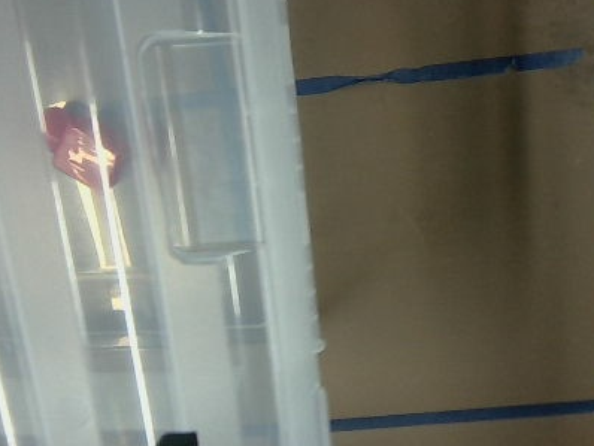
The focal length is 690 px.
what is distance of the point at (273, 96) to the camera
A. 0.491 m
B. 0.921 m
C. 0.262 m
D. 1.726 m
C
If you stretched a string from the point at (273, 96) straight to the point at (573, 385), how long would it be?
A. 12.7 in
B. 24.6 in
A
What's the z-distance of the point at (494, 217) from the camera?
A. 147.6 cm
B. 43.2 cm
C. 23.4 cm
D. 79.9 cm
B
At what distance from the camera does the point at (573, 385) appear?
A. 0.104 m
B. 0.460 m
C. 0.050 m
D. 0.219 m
B
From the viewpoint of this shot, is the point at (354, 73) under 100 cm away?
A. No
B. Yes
B
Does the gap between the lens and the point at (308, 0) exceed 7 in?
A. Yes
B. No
A
